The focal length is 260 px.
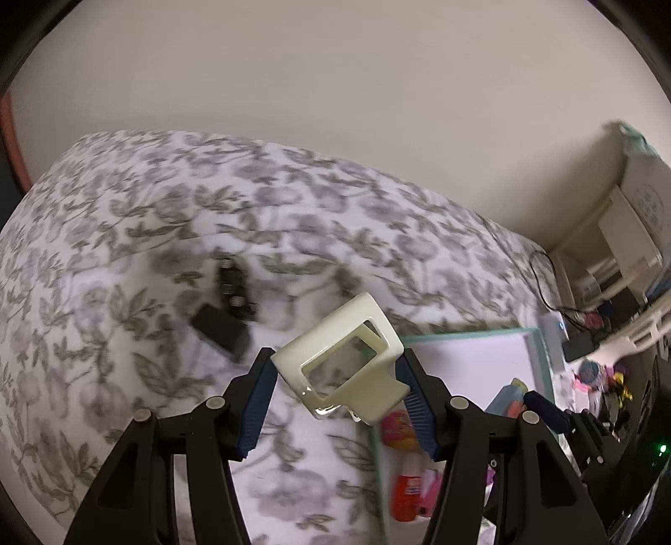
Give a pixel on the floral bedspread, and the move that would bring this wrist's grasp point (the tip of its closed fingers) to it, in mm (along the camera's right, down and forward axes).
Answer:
[126,234], offset (-277, -106, 124)

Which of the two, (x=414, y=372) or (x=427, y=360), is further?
(x=427, y=360)

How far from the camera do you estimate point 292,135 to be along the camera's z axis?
0.402 metres

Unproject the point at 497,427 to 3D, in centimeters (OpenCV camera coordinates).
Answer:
(5.3, 4.5, 6.3)

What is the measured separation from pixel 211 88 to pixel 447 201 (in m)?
0.499

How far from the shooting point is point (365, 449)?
211 millimetres

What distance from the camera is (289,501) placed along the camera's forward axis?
17.0 centimetres

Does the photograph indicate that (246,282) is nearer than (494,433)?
No

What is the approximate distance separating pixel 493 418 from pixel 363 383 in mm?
52

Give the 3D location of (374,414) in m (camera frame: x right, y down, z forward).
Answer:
(0.016, 0.050, 0.093)

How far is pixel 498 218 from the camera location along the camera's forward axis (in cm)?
49.1

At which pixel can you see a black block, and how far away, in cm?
(220, 329), 19.9 cm

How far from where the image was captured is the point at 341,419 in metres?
0.221

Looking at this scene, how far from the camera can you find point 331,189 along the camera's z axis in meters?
0.370

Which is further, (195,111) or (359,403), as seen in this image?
(195,111)

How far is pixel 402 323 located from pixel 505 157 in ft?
1.305

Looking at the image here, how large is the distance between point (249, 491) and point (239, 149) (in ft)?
1.573

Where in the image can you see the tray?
[461,333]

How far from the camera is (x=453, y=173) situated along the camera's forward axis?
0.423 m

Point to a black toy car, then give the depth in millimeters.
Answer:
[232,284], 230 millimeters

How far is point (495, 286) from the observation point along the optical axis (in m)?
0.357
